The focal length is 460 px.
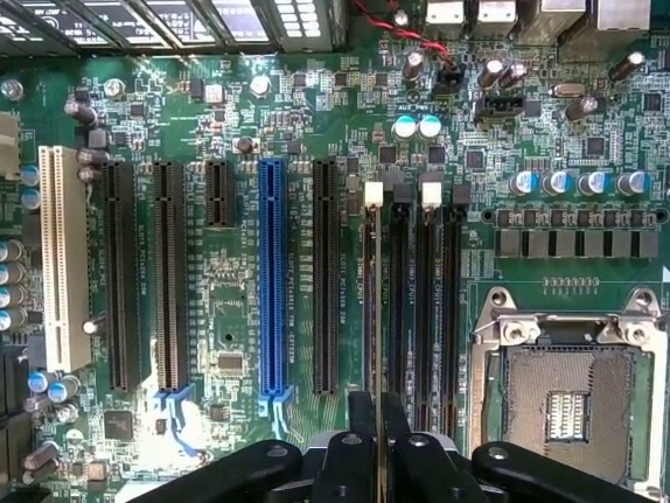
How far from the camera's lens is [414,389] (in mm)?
180

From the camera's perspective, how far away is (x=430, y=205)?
163mm

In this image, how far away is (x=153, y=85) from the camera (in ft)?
0.601

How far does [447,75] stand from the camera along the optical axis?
0.162 m

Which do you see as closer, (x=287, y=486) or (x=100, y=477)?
(x=287, y=486)

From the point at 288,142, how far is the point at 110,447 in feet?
0.480

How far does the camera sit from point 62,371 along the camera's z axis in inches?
7.43

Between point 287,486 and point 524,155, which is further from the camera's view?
point 524,155

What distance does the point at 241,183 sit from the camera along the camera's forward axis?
18.3cm

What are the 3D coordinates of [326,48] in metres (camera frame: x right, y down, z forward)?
(-0.003, -0.077, 0.177)

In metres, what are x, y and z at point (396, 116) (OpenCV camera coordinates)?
(0.024, -0.052, 0.179)

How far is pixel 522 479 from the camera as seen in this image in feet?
0.294

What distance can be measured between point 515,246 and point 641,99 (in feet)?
0.243

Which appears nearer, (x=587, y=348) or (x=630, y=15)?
(x=630, y=15)

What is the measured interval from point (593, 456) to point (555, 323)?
56 mm

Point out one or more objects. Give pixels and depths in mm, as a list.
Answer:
- motherboard [237, 329]: 185 mm

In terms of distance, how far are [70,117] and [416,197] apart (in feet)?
0.462

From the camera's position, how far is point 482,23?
16.2 cm
